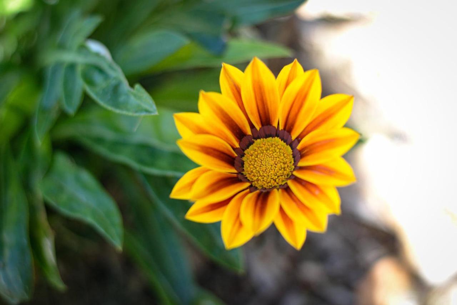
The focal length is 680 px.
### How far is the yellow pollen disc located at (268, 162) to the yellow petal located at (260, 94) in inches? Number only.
1.1

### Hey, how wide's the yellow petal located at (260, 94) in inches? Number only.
0.6

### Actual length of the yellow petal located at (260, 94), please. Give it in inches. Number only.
1.1

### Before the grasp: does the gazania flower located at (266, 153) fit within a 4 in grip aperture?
yes

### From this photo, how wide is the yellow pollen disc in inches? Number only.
0.8

